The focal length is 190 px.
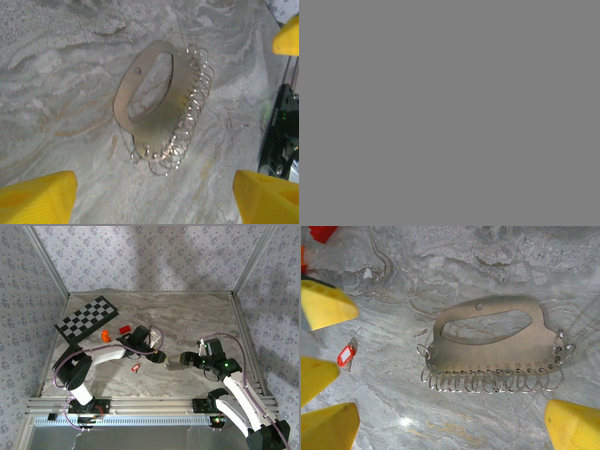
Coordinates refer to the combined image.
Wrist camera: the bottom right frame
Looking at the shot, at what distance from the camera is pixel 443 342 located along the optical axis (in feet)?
0.75

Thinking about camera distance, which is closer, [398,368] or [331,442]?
[331,442]

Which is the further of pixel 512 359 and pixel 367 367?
pixel 367 367

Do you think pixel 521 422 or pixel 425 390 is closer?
pixel 521 422

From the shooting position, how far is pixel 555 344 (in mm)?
171

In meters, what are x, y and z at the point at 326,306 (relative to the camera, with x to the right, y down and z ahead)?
(-0.134, -0.035, 0.203)

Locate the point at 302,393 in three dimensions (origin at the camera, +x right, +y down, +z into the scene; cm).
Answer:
(-10.5, 3.9, 13.2)

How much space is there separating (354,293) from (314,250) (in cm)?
17.5

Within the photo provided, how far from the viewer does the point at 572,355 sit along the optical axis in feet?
0.54

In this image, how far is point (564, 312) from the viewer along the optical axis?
16.9 cm

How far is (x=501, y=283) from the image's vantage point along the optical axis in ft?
0.65

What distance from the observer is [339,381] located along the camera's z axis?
0.33 meters

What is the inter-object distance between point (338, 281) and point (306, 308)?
16.8cm

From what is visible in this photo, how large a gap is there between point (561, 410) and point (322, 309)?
9.21 inches

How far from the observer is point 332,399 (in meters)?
0.34

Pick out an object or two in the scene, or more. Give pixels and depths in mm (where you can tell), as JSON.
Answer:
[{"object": "plate", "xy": [487, 353], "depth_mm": 201}, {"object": "keyring", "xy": [346, 355]}]

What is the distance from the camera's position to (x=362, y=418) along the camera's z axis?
296mm

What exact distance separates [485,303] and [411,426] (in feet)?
0.60
